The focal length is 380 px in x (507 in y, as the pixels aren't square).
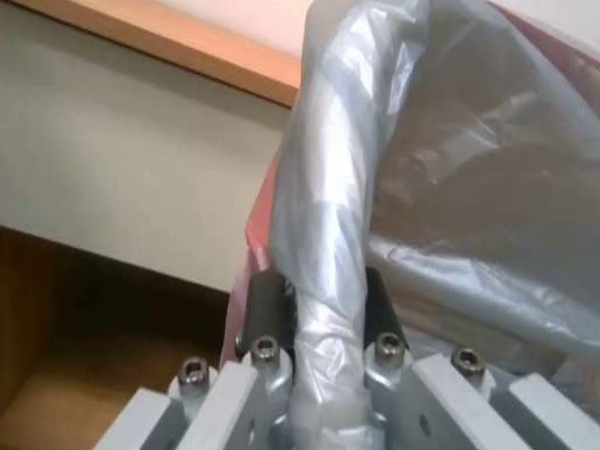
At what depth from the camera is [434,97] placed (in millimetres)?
154

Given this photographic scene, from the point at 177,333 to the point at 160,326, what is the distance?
0.03 metres

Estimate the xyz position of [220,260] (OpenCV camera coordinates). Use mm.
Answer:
(-78, 26, 365)

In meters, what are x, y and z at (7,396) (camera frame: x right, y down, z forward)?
(-0.363, 0.159, 0.442)

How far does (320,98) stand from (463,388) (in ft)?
0.24

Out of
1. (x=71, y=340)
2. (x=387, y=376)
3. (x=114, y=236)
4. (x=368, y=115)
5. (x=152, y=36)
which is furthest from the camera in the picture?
(x=71, y=340)

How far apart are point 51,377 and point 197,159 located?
0.36 metres

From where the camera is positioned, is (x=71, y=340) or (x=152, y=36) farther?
(x=71, y=340)

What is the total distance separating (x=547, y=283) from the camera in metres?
0.19

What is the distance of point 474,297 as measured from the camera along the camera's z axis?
192mm

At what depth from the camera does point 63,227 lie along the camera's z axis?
0.34 m

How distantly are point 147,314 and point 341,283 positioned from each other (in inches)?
24.70

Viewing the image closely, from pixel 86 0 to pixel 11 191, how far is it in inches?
5.68

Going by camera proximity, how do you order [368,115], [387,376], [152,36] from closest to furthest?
[387,376]
[368,115]
[152,36]

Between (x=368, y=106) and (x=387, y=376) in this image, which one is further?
(x=368, y=106)

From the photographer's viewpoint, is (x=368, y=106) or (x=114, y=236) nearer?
(x=368, y=106)

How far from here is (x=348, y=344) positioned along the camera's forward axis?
0.329 feet

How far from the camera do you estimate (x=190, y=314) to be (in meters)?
0.69

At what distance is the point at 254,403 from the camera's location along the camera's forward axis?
0.285ft

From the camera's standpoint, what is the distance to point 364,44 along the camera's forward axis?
123mm

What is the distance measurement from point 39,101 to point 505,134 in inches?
13.31

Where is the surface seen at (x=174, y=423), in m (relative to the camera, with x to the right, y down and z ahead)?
(-0.029, 0.035, 0.086)

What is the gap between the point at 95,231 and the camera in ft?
1.12
